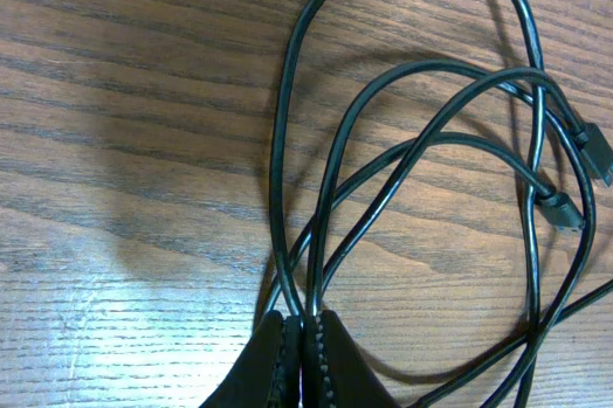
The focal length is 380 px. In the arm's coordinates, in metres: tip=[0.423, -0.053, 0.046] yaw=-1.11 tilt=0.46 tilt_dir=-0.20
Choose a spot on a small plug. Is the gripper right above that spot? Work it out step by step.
Small plug: pixel (597, 152)
Spot straight below the gripper: (258, 272)
Offset right in the picture ≈ 0.155 m
Offset up in the picture ≈ 0.049 m
Picture right, in the arm's axes = (cos(yaw), sin(yaw)) = (cos(-1.11), sin(-1.11)) = (0.445, -0.896)
Picture up, in the arm's axes = (-sin(yaw), cos(yaw)) = (0.896, 0.445)
Move = offset right × picture right + offset up × picture up = 0.155 × (0.445, -0.896) + 0.049 × (0.896, 0.445) = (0.113, -0.117) m
Target = tip + move = (0.423, -0.053) + (0.113, -0.117) = (0.536, -0.170) m
Distance to move = √(0.113² + (-0.117)²) = 0.163 m
Lined up (within 0.02 m)? 0.163 ≥ 0.02, so no
